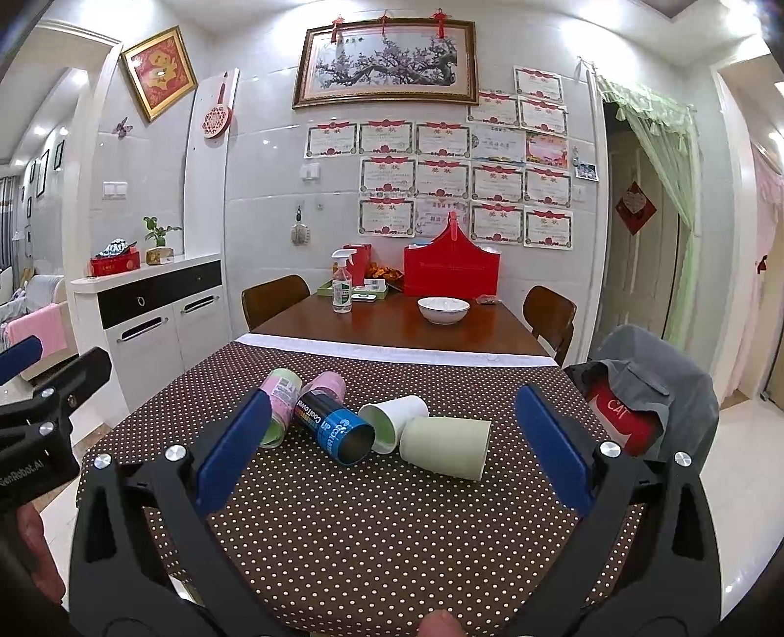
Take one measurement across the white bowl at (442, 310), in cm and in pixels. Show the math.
True span ~ 14.9 cm
Edges: (420, 309), (467, 312)
Span in the image = sqrt((467 - 420)**2 + (312 - 309)**2) = 47 px
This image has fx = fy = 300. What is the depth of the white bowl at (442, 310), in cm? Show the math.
Distance from the camera = focal length * true span / span in the image = 300 * 14.9 / 47 = 95.1 cm
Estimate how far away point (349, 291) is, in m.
1.043
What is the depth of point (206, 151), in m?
1.438
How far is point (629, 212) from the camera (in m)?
1.782
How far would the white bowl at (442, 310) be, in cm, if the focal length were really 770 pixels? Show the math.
Distance from the camera = focal length * true span / span in the image = 770 * 14.9 / 47 = 244.1 cm
